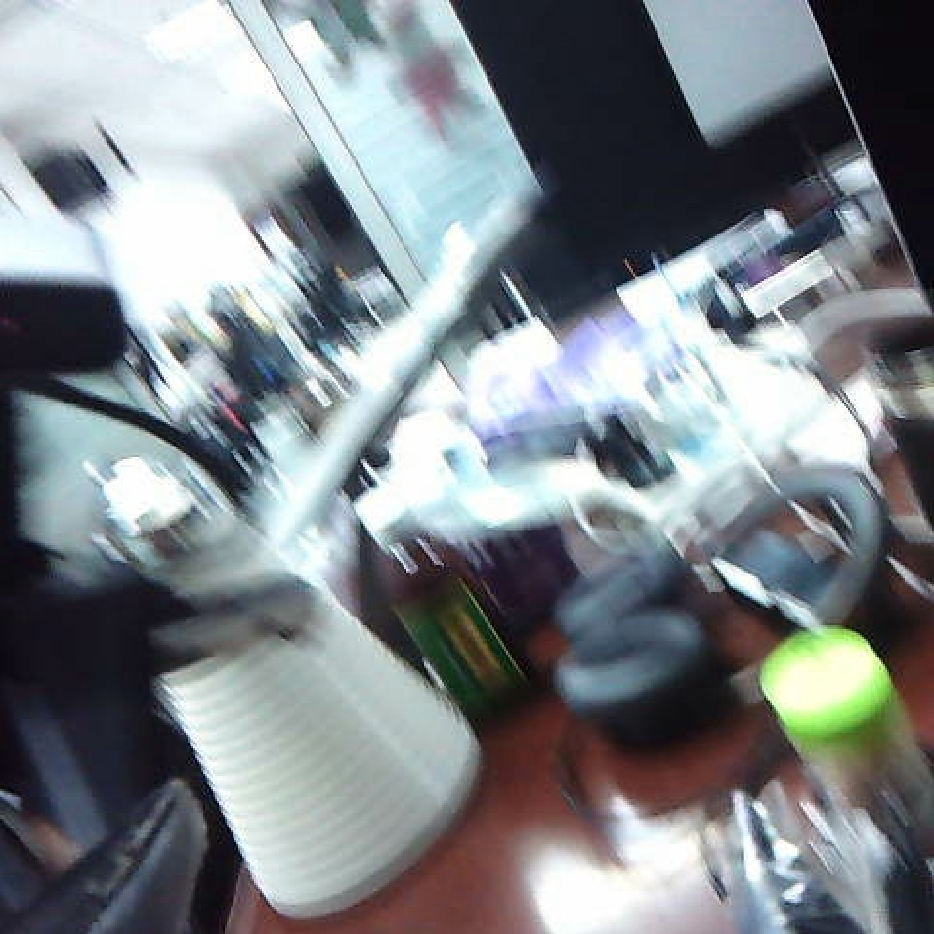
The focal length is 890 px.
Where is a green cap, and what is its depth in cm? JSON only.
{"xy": [827, 684], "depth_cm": 38.0}
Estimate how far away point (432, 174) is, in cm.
284.4
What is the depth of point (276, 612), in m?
0.237
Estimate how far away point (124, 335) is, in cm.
17.8
